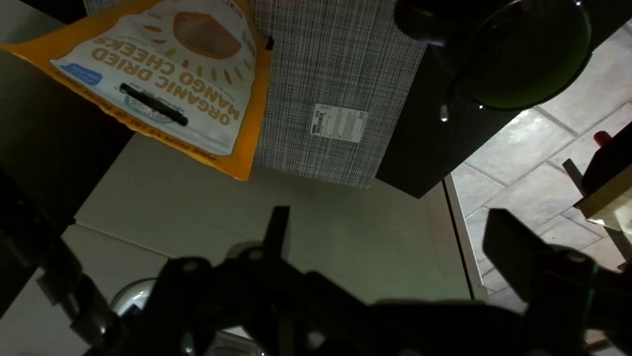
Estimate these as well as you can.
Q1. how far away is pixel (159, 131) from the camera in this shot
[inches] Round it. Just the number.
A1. 9

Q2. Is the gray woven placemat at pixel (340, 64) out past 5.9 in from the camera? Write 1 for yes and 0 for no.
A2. 1

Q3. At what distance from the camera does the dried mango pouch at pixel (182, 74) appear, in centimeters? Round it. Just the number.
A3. 26

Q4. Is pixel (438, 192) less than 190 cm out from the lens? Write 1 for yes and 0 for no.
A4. 1

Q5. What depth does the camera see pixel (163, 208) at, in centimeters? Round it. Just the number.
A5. 43

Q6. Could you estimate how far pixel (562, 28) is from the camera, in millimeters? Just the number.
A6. 235

